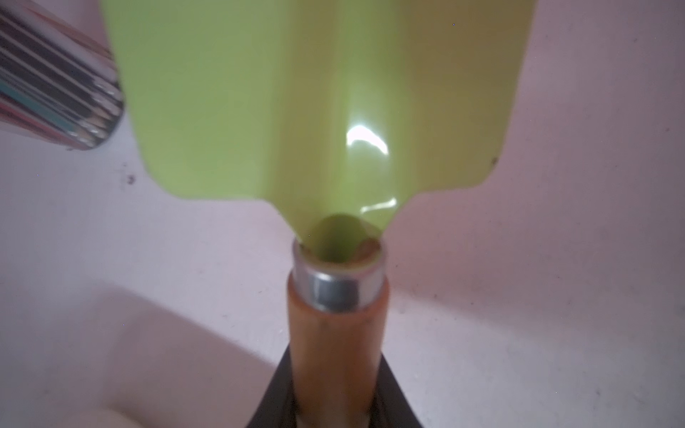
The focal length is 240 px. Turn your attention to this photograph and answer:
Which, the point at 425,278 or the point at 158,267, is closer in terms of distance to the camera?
the point at 425,278

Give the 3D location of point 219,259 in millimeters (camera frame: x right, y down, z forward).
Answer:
(-75, 29, 162)

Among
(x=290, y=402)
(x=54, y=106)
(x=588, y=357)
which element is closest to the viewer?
(x=290, y=402)

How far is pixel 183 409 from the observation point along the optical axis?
0.540ft

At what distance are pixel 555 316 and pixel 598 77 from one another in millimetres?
105

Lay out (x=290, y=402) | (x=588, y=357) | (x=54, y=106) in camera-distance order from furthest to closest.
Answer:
(x=54, y=106) > (x=588, y=357) > (x=290, y=402)

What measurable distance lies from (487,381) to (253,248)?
0.144 meters

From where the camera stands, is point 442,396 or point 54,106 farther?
point 54,106

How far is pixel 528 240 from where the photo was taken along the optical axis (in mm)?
116

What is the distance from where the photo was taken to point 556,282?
0.112 m

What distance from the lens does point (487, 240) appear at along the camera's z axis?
0.395ft

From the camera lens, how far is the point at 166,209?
0.177 metres

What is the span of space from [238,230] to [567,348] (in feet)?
0.601

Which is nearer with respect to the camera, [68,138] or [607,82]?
[607,82]

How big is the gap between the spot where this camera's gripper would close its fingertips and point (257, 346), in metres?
0.079

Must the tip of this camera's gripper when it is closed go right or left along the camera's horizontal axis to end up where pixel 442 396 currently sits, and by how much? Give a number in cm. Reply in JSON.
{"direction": "right", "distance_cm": 5.7}

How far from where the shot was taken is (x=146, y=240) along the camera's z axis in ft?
0.593

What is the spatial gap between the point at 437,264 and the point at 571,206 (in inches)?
2.53

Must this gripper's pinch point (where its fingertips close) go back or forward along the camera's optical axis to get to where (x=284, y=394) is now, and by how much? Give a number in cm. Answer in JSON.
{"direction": "back", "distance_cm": 2.9}

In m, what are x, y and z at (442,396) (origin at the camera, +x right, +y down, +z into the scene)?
(0.057, 0.087, 0.122)

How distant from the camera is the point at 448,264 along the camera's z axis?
125 mm

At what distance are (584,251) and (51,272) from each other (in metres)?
0.374

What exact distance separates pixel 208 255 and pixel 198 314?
0.038m

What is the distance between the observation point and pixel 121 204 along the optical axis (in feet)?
0.623

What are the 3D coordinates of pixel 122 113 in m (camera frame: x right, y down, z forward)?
(-0.170, -0.077, 0.196)

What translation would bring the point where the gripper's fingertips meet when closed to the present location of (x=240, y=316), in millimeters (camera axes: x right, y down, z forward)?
(-59, 12, 61)

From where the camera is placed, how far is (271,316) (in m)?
0.151
